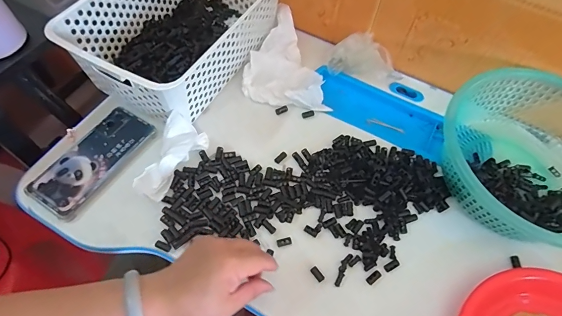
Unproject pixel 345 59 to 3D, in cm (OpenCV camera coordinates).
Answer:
(10.4, -15.8, 55.0)

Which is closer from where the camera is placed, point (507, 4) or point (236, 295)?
point (236, 295)

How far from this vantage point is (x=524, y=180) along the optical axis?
0.481 m

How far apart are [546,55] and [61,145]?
2.245 ft

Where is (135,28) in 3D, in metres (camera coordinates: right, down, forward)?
(-0.241, -0.214, 0.568)

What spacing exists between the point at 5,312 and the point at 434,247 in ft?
1.511

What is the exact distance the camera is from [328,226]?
1.433 feet

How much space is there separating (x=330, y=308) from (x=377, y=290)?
2.36 inches

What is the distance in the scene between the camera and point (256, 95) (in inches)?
21.23

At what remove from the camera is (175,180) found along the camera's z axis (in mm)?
459

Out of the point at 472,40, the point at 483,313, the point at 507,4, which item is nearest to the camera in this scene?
the point at 483,313

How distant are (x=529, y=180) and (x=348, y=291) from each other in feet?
1.018

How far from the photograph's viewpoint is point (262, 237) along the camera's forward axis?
427mm

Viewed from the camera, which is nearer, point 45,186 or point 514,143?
point 45,186

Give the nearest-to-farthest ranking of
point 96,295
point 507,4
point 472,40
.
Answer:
1. point 96,295
2. point 507,4
3. point 472,40

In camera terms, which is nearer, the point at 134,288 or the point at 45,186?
the point at 134,288

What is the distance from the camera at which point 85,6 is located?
1.578 ft

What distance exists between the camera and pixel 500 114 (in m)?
0.531

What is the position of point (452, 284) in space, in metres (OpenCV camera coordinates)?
(0.205, 0.152, 0.411)

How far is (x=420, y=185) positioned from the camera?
0.468 meters

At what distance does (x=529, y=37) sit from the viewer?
462 mm

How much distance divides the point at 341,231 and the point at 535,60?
14.39 inches

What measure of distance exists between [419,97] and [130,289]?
1.636 feet
